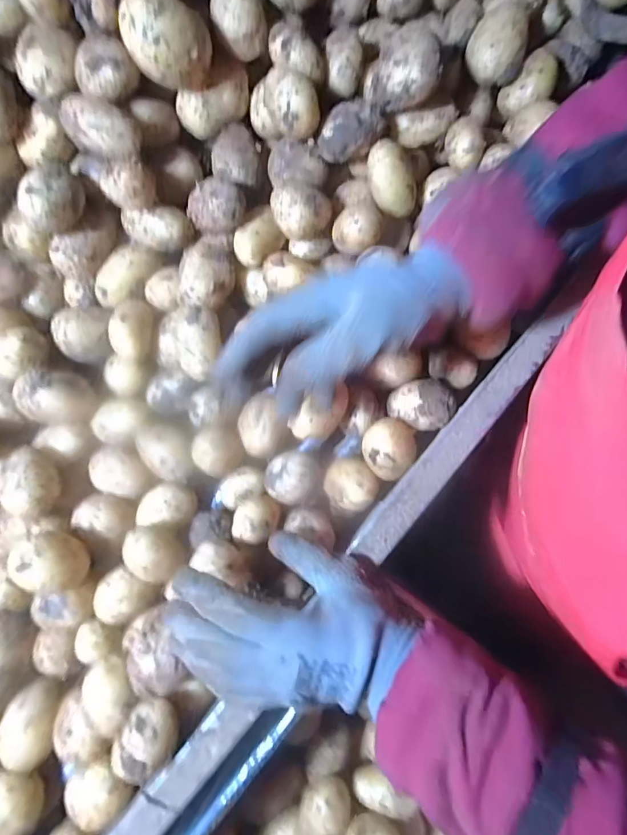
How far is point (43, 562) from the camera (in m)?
0.32
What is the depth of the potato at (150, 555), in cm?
35.2
